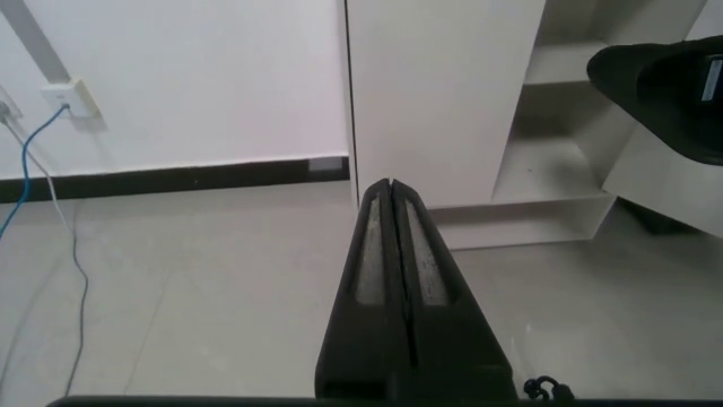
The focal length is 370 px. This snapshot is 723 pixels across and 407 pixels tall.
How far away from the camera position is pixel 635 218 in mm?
793

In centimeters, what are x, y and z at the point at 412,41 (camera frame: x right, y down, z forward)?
(6.5, -20.6, 45.2)

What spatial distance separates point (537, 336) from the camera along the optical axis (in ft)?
2.071

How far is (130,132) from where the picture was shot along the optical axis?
78.9 cm

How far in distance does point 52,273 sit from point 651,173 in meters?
1.124

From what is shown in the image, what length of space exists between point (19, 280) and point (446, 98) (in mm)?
888

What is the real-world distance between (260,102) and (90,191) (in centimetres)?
47.8

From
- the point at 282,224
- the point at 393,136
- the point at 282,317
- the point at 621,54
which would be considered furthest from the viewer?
the point at 282,224

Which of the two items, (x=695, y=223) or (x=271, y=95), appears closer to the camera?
(x=695, y=223)

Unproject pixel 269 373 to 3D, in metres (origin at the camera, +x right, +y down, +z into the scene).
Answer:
(-0.145, 0.264, 0.595)

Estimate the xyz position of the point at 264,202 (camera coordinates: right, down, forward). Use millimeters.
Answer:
(-218, -15, 852)

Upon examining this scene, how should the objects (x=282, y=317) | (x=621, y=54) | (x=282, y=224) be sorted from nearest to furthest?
1. (x=621, y=54)
2. (x=282, y=317)
3. (x=282, y=224)

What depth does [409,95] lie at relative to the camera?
50.1 cm

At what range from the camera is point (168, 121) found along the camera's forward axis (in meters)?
0.779

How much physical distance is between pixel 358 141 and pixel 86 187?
28.05 inches

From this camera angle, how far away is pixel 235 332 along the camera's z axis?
0.646 metres

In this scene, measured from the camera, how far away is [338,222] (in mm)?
809

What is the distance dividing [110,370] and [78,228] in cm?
37.6

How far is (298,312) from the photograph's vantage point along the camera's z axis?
0.669m

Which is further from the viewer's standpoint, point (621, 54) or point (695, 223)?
point (695, 223)

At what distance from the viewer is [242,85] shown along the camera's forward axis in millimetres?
738

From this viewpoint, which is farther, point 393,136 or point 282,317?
point 282,317

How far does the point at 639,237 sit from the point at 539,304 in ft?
0.969
